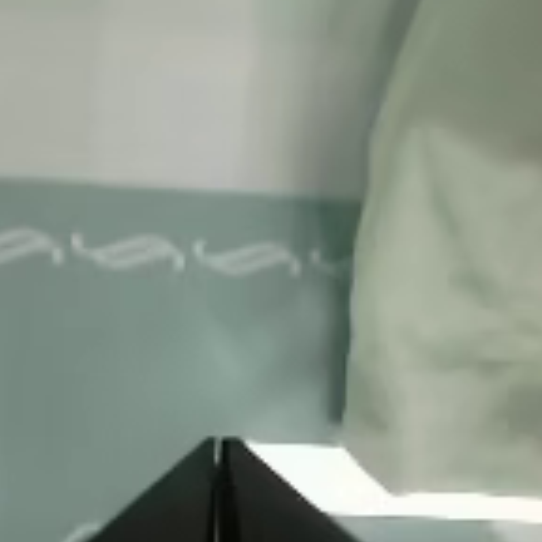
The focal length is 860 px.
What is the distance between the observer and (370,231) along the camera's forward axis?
271mm

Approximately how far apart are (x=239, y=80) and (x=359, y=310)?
0.085 metres

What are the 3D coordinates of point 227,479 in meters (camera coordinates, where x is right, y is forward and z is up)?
(-0.008, 0.168, -0.041)

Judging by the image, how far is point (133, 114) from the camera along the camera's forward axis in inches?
9.58

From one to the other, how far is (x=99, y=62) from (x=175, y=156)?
0.034 m

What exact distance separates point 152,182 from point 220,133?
0.97 inches

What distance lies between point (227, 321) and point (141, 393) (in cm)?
3.8

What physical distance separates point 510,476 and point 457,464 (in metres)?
0.022

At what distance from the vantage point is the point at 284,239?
268mm

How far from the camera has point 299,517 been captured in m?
0.147

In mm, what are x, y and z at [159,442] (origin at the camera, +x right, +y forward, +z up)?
(-38, 289, -58)

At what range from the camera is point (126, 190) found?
0.829 feet

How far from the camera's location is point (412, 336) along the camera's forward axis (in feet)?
0.944

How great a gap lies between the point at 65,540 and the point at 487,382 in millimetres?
158

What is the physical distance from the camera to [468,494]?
0.321 m

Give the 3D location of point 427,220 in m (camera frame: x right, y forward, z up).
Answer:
(0.048, 0.268, 0.015)

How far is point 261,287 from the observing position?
0.897ft

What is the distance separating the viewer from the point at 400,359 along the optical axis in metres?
0.290
